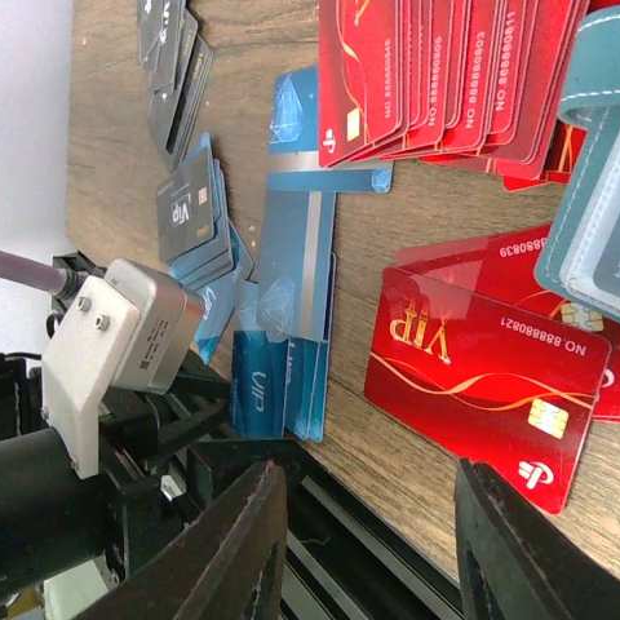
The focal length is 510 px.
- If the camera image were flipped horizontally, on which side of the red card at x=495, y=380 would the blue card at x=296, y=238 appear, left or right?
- right
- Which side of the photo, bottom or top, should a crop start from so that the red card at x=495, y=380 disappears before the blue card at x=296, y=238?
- bottom
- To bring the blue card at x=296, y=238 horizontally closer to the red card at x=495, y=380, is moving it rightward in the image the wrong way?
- no
